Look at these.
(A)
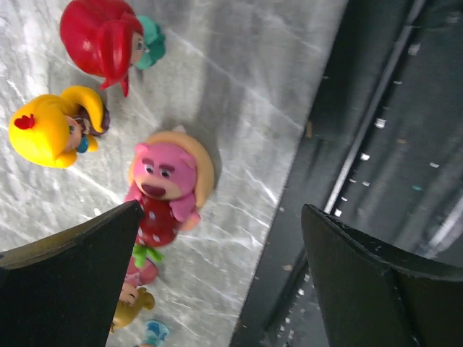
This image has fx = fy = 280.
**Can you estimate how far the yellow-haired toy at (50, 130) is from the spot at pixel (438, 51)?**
approximately 7.5 in

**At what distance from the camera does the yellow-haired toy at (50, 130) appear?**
approximately 5.4 in

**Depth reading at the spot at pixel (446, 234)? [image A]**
approximately 6.8 in

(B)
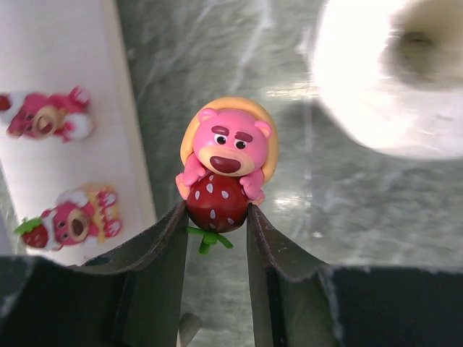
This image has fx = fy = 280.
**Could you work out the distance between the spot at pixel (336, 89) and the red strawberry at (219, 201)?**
approximately 2.9 in

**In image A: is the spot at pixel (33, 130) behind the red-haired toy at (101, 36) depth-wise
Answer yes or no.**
yes

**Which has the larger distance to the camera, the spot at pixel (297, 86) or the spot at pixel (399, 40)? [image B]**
the spot at pixel (297, 86)

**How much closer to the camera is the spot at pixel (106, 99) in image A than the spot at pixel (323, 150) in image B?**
2.3 in

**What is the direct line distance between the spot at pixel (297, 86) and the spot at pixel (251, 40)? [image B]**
approximately 2.2 in

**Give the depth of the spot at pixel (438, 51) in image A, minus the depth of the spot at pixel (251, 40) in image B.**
-4.2 in

